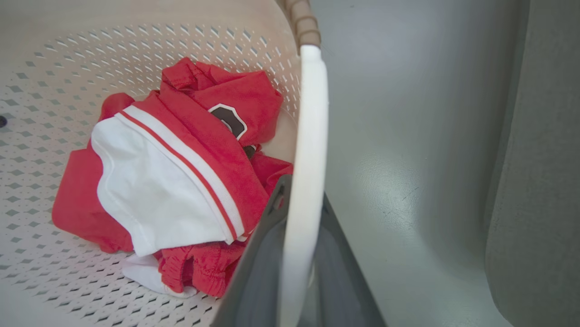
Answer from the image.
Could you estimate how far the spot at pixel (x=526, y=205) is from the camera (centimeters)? It's about 15.8 centimeters away.
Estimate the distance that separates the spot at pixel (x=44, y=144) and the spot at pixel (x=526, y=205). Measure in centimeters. Approximately 41.9 centimeters.
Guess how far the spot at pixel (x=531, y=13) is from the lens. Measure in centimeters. 18.9 centimeters.
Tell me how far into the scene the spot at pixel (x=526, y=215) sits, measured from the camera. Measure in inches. The spot at pixel (x=526, y=215) sits about 6.1 inches away.
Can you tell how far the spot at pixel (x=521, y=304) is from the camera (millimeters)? The camera is 142 millimeters from the spot at pixel (x=521, y=304).
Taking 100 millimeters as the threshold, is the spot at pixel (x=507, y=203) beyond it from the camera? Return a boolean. True
